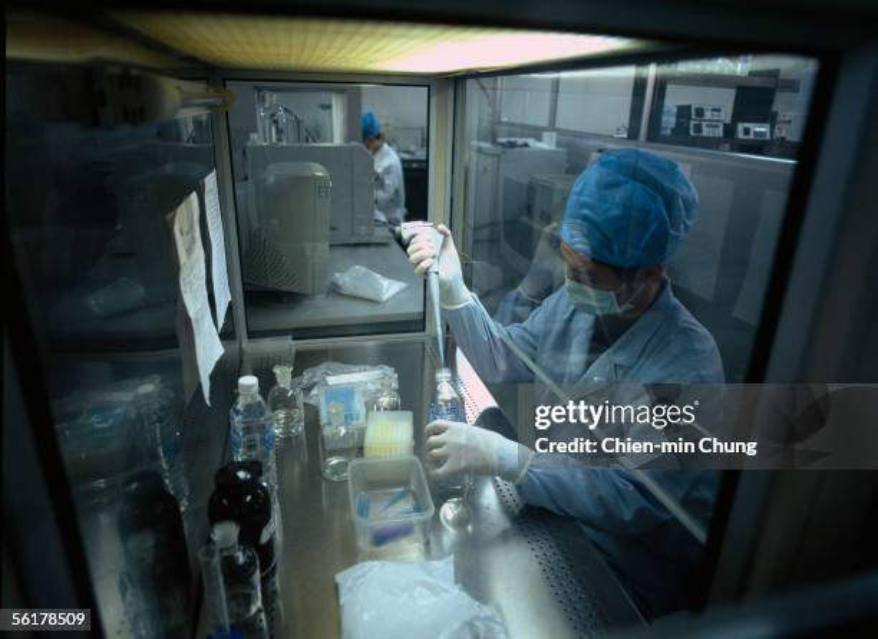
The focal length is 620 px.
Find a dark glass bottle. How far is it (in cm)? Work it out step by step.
Position in the image: (246, 507)
Opposite edges: (228, 464), (270, 572)
Size in the image = √((270 - 228)² + (572 - 464)²) = 116 px
Physical size ≈ 13.0 cm
Distance = focal length × physical size / size in the image = 620 × 13.0 / 116 = 69.5 cm
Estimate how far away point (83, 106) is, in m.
0.521
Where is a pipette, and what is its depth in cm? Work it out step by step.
Position in the image: (431, 274)
Opposite edges: (421, 221), (444, 366)
Size in the image = √((444 - 421)² + (366 - 221)²) = 147 px
Physical size ≈ 27.7 cm
Distance = focal length × physical size / size in the image = 620 × 27.7 / 147 = 116.8 cm
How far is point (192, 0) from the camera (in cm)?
36.4
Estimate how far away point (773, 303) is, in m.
0.437
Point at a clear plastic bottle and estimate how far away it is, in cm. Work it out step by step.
Position in the image: (459, 486)
Opposite edges: (444, 368), (456, 526)
Size in the image = √((456 - 444)² + (526 - 368)²) = 158 px
Physical size ≈ 23.3 cm
Distance = focal length × physical size / size in the image = 620 × 23.3 / 158 = 91.4 cm
